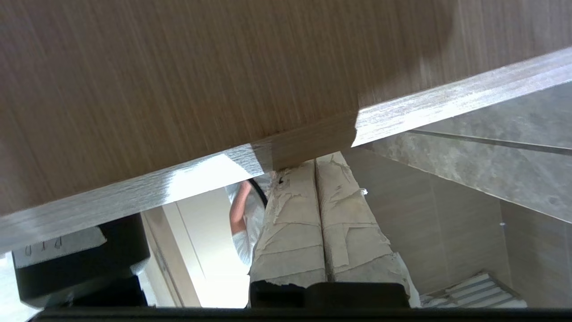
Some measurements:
Looking at this photo, what's the depth of the spot at (x=51, y=294)? A rough figure will do. Tell me briefly.
=> Looks like 8 inches.
How far is the spot at (x=137, y=234) from where the picture was taken? A rough figure will do. Tell me briefly.
=> 9 inches.
If I'm looking through this camera, how far away is the spot at (x=114, y=276)? A rough figure will do. Tell me briefly.
=> 9 inches, roughly.
Along the viewing direction, how far away is the spot at (x=103, y=256)? A rough figure will do. Tell me briefly.
=> It's 8 inches away.
What depth would a depth sensor at the camera report for the spot at (x=49, y=252)? A rough figure will do. Tell me briefly.
=> The camera is 8 inches from the spot at (x=49, y=252).
depth from camera for the spot at (x=119, y=237)
A rough figure will do. Tell me briefly.
=> Looks like 9 inches.
Would you say the spot at (x=113, y=245) lies more than 4 inches from where the camera is? Reply YES or NO.
=> YES.
